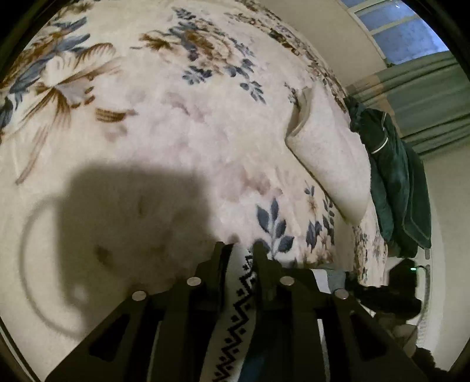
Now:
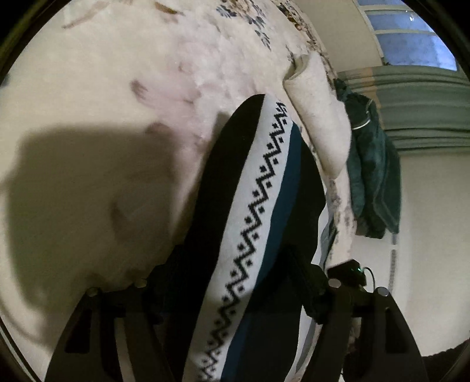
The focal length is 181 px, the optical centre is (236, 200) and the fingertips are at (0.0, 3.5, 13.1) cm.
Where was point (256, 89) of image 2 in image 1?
[247, 178]
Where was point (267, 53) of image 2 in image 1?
[260, 111]
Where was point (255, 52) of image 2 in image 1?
[243, 119]
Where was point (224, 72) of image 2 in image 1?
[200, 180]
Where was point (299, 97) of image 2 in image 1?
[306, 155]
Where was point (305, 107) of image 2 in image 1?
[314, 164]
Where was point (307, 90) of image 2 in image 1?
[314, 144]
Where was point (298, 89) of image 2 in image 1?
[304, 146]
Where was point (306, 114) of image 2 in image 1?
[317, 170]
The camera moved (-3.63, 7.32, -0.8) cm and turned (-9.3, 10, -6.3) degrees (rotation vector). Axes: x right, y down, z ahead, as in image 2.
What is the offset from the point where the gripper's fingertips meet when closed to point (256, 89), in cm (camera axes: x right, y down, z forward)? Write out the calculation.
Match in image 1: (247, 178)
Lens distortion: too large to triangulate
Depth ≈ 16.8 cm
Right of the camera ≈ 2.1 cm
Down from the camera ≈ -11.9 cm
Offset = (right, down, depth) - fingertips = (2.1, -11.9, 16.8) - (0.0, 3.5, 13.1) = (2.1, -15.4, 3.7) cm
Would closing now pinch that exact spot? no
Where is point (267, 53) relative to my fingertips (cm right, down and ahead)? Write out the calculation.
Match in image 1: (260, 111)
Lens distortion: too large to triangulate
Depth ≈ 19.9 cm
Right of the camera ≈ 4.5 cm
Down from the camera ≈ -21.7 cm
Offset = (right, down, depth) - fingertips = (4.5, -21.7, 19.9) - (0.0, 3.5, 13.1) = (4.5, -25.2, 6.8) cm
Would closing now pinch that exact spot? no
